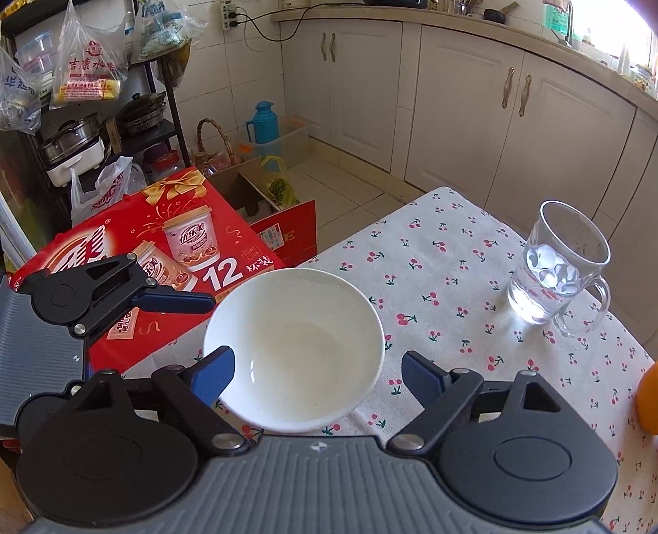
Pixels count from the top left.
- Distance of the red carton at [165, 247] from the lens? Use a full sentence.
- The image puts the red carton at [165, 247] at a depth of 0.357 metres.
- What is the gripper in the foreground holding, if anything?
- The gripper doesn't appear to be holding anything, as its jaws are open and apart.
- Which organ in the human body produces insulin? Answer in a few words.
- The pancreas
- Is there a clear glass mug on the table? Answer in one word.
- Yes
- What's the straight distance from the red carton at [165, 247] over to the plain white bowl at [294, 341]? Use a full sentence.
- The actual distance between the red carton at [165, 247] and the plain white bowl at [294, 341] is close to 0.250 metres.
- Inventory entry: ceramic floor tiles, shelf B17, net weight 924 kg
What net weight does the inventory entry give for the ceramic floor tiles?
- The entry gives a net weight of 924 kg.
- what is distance of the plain white bowl at [294, 341] to the camera
Use a full sentence.
- From where the picture was taken, the plain white bowl at [294, 341] is about 0.205 metres away.
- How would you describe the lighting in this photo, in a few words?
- Bright, even indoor light
